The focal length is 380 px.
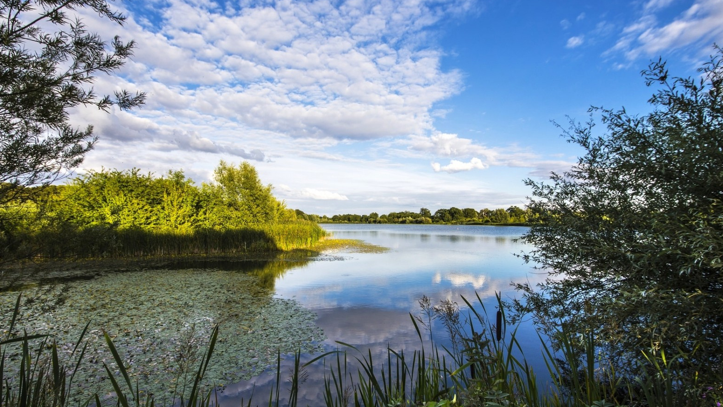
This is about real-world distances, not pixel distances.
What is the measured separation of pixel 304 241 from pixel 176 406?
17.1m

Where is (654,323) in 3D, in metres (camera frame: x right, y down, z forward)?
(2.21, 0.91, 2.76)

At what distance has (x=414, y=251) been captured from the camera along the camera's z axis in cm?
1842

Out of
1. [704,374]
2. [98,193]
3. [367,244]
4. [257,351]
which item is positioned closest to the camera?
[704,374]

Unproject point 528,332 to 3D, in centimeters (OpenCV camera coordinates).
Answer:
(244, 188, 538)

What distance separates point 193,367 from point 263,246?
13.6m

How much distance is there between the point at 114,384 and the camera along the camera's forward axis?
4.02 ft

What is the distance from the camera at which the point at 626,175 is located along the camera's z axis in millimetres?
3955

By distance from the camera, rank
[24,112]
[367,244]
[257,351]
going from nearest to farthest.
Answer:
[24,112] → [257,351] → [367,244]

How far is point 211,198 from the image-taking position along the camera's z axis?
18430 mm

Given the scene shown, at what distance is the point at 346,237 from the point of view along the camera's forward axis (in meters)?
32.3

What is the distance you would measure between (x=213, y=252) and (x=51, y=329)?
36.2 ft

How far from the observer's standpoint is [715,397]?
6.06 ft

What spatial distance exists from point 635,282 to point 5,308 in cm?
878

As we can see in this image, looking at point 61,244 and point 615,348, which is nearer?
point 615,348

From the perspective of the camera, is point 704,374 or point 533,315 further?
point 533,315

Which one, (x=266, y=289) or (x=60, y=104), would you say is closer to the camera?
(x=60, y=104)

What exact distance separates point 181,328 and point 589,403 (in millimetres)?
5327

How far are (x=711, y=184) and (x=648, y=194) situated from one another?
25.8 inches

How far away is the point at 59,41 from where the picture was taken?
3366 millimetres

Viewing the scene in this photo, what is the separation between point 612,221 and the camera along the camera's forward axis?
389cm

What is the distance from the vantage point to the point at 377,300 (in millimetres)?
7576

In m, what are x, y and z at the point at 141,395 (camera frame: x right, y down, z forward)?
(-1.93, 1.69, 3.37)
